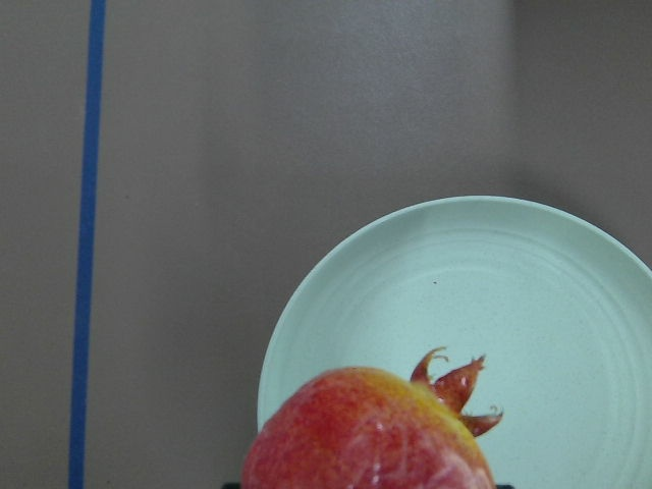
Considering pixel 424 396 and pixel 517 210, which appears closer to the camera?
pixel 424 396

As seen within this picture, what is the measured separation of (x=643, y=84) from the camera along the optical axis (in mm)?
271

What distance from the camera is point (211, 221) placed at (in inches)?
11.37

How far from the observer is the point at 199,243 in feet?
0.948

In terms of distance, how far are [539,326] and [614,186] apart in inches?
3.62

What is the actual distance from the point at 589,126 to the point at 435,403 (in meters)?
0.191

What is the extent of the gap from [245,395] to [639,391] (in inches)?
8.77

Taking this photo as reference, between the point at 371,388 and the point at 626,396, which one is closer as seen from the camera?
the point at 371,388

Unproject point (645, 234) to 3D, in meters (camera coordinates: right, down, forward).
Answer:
(0.183, -0.005, 0.269)

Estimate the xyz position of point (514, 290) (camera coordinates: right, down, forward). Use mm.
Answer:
(108, 27, 268)

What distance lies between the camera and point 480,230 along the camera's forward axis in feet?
0.859

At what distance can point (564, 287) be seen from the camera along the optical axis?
0.863 feet

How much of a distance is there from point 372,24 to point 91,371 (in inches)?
10.81

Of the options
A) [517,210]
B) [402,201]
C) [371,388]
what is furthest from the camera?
[402,201]

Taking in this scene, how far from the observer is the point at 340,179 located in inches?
11.14

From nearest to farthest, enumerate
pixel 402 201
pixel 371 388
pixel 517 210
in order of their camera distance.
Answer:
pixel 371 388 < pixel 517 210 < pixel 402 201

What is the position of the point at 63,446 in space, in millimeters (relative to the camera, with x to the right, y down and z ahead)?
(-164, 128, 292)

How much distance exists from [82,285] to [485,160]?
0.259m

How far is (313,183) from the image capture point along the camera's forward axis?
28.4cm

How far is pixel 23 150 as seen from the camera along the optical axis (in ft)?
0.983

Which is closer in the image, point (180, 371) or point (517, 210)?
point (517, 210)

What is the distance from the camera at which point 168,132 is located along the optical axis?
0.292m

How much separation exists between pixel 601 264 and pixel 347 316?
0.459 feet
